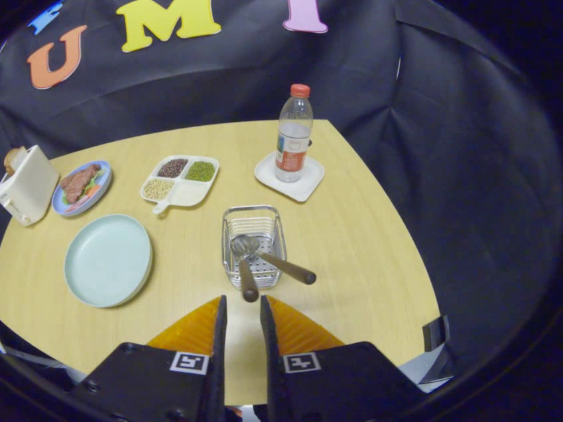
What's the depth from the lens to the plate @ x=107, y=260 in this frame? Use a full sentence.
Relative to the camera, the plate @ x=107, y=260 sits at a depth of 11.2 inches.

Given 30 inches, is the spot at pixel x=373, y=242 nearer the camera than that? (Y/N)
Y

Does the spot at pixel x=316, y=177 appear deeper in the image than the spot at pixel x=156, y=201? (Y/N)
Y

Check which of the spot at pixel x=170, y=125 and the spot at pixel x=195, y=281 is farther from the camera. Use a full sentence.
Ranking the spot at pixel x=170, y=125 and the spot at pixel x=195, y=281 by depth, the farther comes out as the spot at pixel x=170, y=125.

